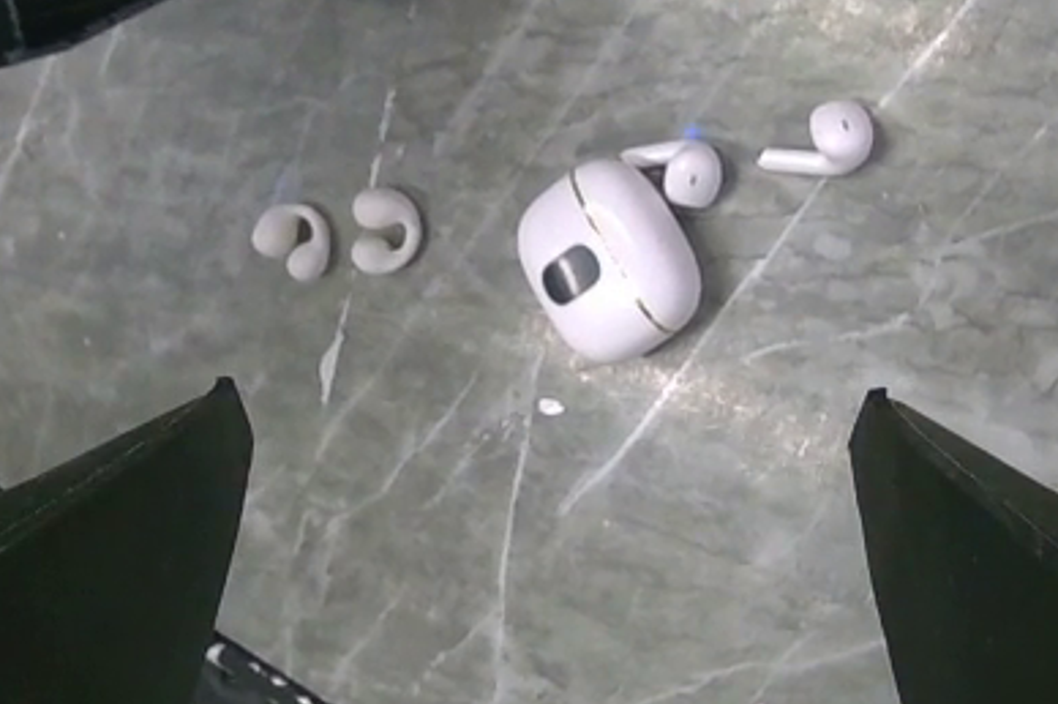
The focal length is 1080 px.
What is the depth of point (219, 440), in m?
0.138
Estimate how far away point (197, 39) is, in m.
0.391
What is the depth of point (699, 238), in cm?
30.1
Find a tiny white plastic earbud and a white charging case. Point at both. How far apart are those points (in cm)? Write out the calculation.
Tiny white plastic earbud: pixel (380, 208), depth: about 34.0 cm
White charging case: pixel (609, 263), depth: about 28.8 cm
Offset in the image plane: about 7.4 cm
Depth offset = 34.0 - 28.8 = 5.2 cm
Distance = sqrt(offset in the image plane^2 + depth offset^2) = sqrt(7.4^2 + 5.2^2) = 9.0 cm
